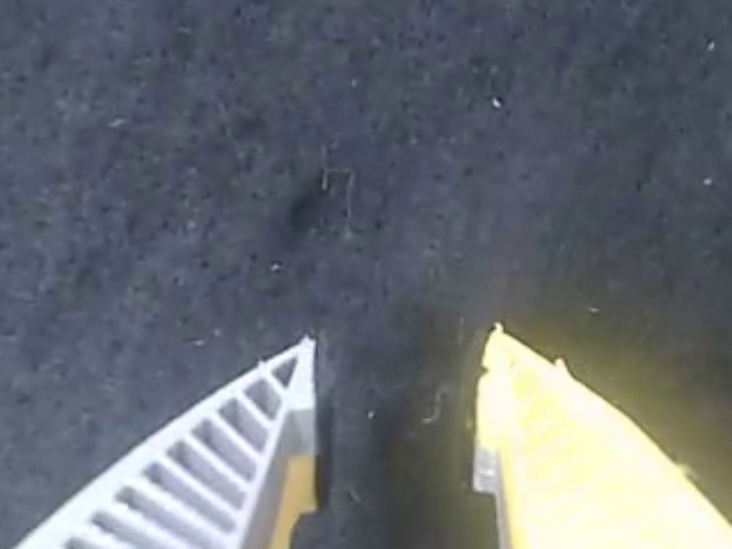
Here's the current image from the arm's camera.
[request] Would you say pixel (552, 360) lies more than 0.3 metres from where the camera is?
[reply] No.
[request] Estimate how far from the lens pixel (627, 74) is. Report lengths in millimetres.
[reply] Roughly 136 millimetres from the viewpoint.
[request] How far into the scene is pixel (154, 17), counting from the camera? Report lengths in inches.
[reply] Depth: 5.6 inches.
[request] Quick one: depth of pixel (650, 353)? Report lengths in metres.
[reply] Its depth is about 0.137 metres.
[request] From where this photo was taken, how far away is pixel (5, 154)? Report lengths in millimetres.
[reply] It's about 144 millimetres away.
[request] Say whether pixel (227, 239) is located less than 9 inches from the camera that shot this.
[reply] Yes.
